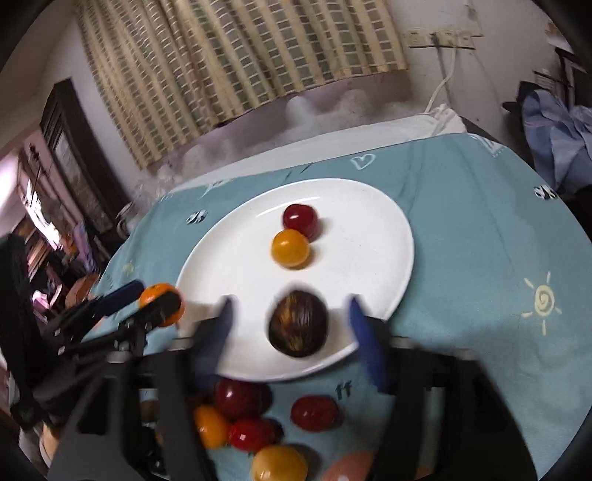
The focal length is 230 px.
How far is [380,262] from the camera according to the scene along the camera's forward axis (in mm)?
197

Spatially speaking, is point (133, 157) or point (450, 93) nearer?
point (450, 93)

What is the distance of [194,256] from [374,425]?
0.27 meters

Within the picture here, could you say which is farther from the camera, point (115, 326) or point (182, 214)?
point (182, 214)

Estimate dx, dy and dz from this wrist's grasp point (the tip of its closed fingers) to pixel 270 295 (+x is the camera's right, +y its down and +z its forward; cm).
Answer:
(-2.4, 1.7, 9.3)

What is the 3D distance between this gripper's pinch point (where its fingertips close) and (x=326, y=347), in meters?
0.05

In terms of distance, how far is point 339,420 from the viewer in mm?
117

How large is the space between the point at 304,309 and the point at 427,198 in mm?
193

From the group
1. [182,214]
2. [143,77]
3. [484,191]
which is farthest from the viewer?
[143,77]

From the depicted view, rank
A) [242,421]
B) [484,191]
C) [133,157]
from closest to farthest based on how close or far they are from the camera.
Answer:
1. [242,421]
2. [484,191]
3. [133,157]

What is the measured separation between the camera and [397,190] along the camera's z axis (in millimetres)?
259

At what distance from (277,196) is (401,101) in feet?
2.75

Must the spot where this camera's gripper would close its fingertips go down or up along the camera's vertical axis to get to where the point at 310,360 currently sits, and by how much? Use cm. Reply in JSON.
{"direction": "down", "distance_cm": 4.7}

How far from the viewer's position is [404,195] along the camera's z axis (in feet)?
0.81

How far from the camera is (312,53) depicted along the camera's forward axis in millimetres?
622

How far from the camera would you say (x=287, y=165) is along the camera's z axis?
452 mm

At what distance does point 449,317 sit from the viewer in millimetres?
134

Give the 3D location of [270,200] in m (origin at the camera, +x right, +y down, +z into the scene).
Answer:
(-0.032, -0.058, 0.318)

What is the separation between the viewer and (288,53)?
2.059ft

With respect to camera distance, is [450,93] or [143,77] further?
[143,77]

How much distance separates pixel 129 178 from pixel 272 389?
5.488 feet

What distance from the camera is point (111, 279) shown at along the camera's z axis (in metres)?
0.40

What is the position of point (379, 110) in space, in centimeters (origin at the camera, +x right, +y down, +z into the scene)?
(37.2, -56.3, 80.8)

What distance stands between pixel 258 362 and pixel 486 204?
0.27 m

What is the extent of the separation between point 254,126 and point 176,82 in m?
0.44

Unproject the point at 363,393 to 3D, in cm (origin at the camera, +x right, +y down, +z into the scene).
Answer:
(4.8, 10.6, 12.6)

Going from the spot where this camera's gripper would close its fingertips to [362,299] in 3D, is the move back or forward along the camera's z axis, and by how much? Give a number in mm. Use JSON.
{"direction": "forward", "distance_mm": 50}
